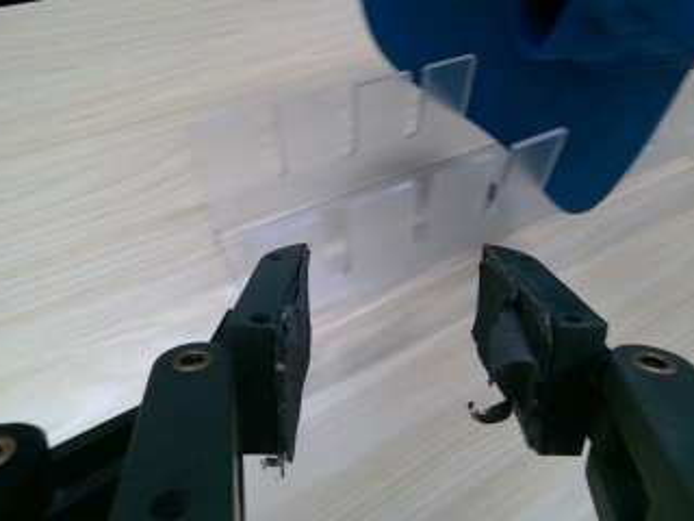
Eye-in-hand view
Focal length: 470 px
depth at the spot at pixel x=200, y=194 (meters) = 0.260
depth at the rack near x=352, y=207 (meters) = 0.165
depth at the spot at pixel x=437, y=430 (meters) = 0.187
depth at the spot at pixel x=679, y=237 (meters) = 0.253
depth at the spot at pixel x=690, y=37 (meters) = 0.124
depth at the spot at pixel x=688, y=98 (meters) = 0.235
